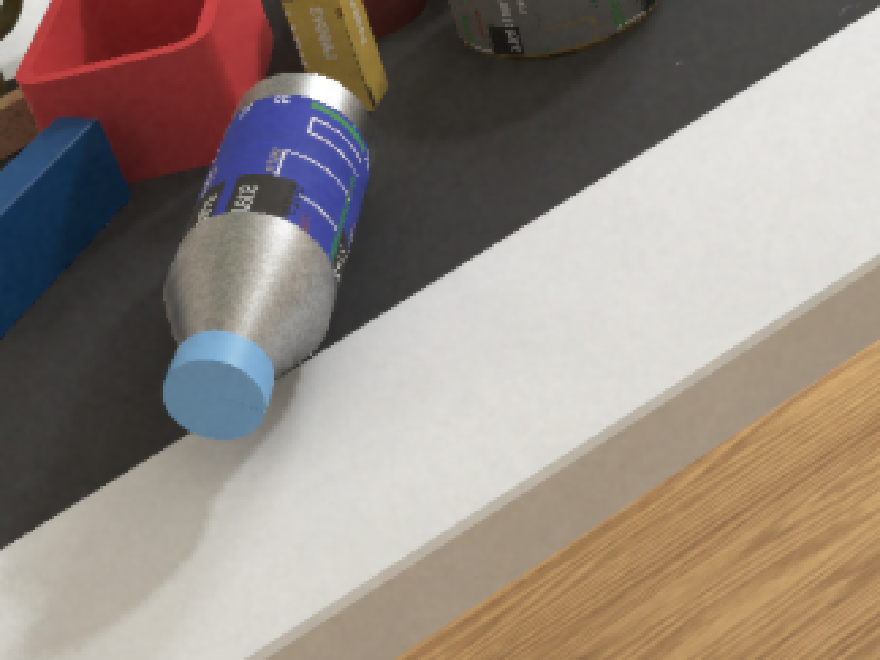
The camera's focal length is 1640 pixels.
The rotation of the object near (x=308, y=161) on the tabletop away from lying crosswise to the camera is 83 deg.
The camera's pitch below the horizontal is 36 deg.
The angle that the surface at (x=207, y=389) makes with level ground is 90 deg.
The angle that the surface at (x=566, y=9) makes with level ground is 90 deg.
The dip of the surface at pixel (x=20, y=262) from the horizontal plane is 90 deg.
